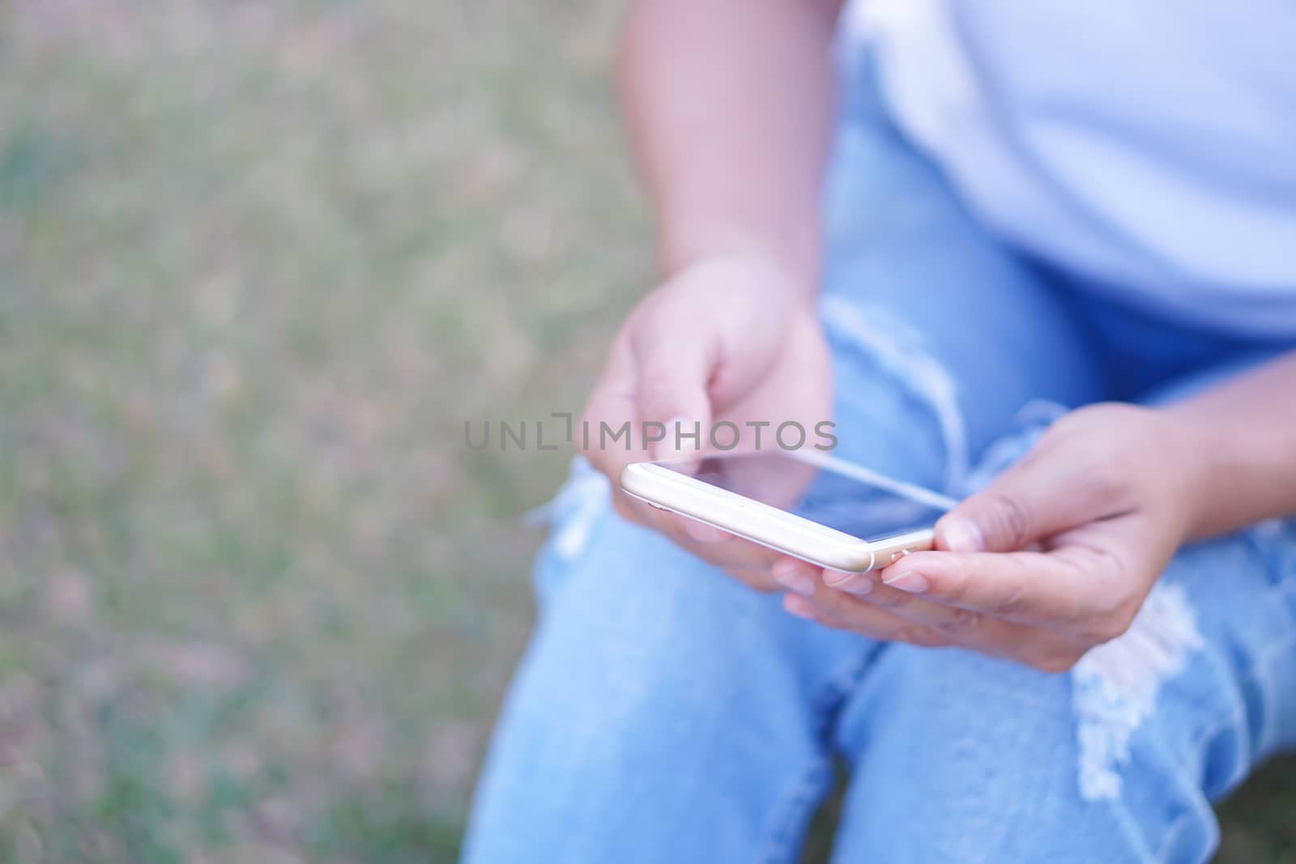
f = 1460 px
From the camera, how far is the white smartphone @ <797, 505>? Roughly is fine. About 24 in
